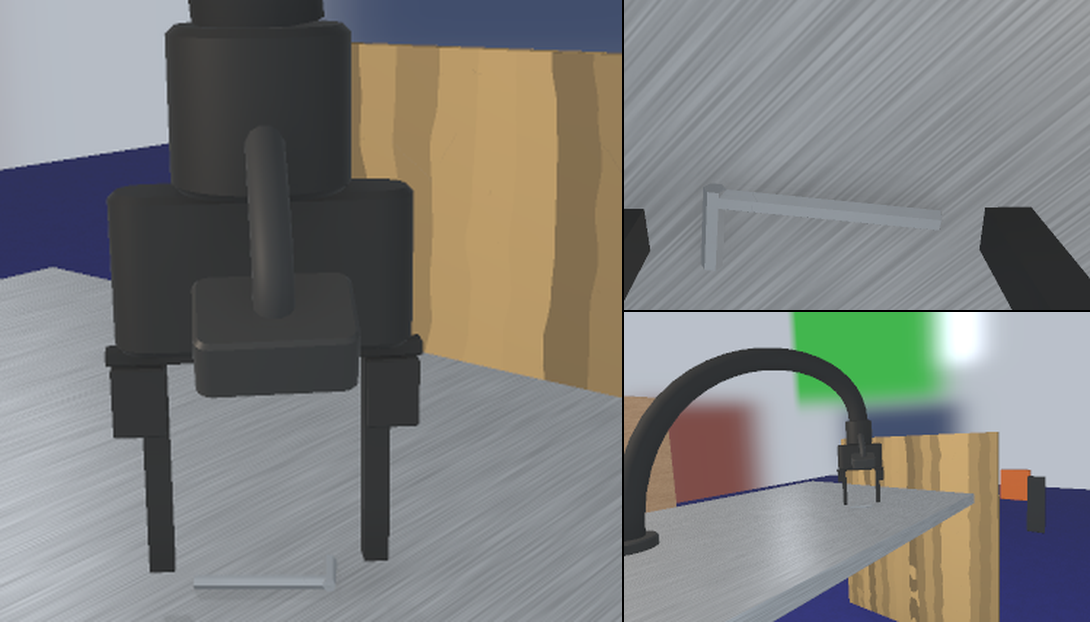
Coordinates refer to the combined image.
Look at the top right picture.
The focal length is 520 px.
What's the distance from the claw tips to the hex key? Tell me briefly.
roughly 0.8 cm
